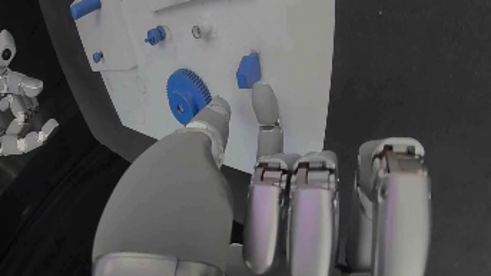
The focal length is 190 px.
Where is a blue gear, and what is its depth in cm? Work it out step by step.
Position in the image: (188, 92)
Edge pixels: (171, 107), (201, 78)
Apparent size = √((201 − 171)² + (107 − 78)²) = 42 px
True size ≈ 4.2 cm
Distance = focal length × true size ÷ apparent size = 190 × 4.2 ÷ 42 = 19.0 cm
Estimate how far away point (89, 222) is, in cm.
64.1
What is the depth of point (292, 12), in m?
0.115
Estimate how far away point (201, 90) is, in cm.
18.2
